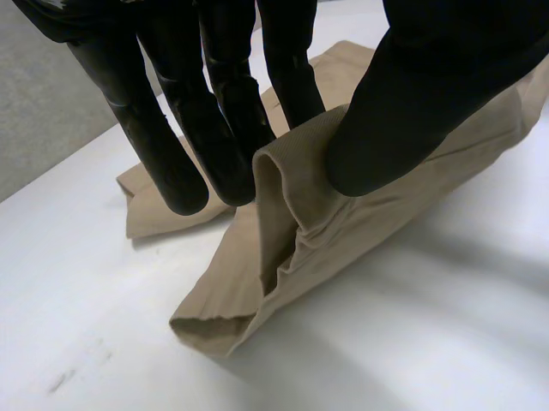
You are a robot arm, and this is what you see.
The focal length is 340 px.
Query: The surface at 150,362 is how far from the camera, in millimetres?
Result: The camera sees the surface at 150,362 at a depth of 326 millimetres.
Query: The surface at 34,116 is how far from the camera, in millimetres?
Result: The camera sees the surface at 34,116 at a depth of 702 millimetres.
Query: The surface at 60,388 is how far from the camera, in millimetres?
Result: The camera sees the surface at 60,388 at a depth of 339 millimetres.
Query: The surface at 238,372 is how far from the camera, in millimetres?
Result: The camera sees the surface at 238,372 at a depth of 291 millimetres.
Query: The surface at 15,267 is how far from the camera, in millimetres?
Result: The camera sees the surface at 15,267 at a depth of 515 millimetres.
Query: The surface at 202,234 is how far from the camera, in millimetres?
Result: The camera sees the surface at 202,234 at a depth of 431 millimetres.
